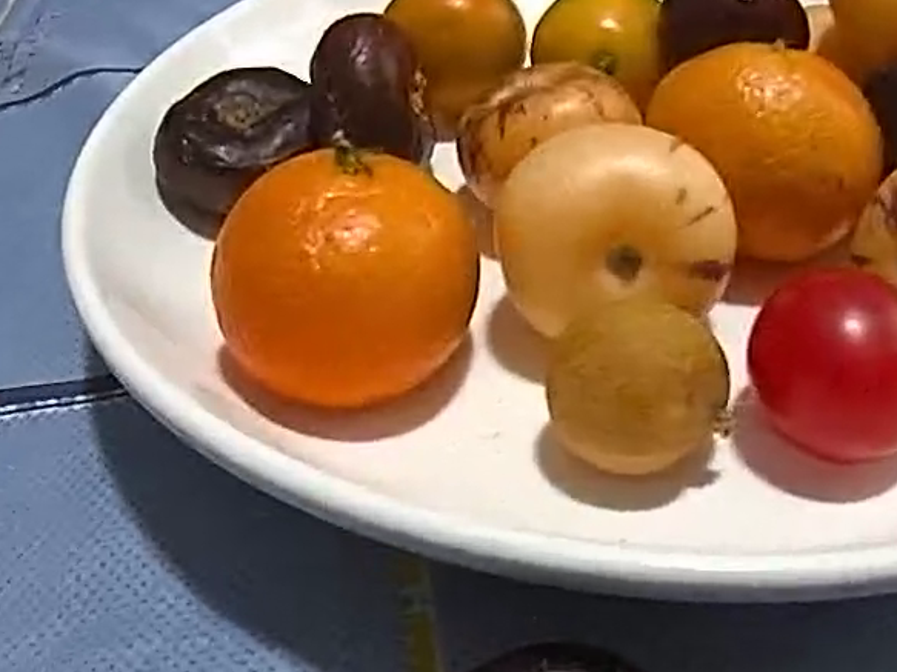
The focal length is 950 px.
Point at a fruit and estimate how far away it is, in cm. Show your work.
Location: (348, 269)
Edge pixels: (216, 250), (472, 308)
Size in the image = sqrt((472 - 216)^2 + (308 - 250)^2) = 262 px
Real size ≈ 4.3 cm
Distance from the camera = focal length * real size / size in the image = 950 * 4.3 / 262 = 15.6 cm
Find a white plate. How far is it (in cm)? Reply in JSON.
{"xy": [451, 471], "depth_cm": 15.3}
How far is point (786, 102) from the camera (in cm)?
15.8
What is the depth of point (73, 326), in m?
0.207
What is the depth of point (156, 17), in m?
0.335
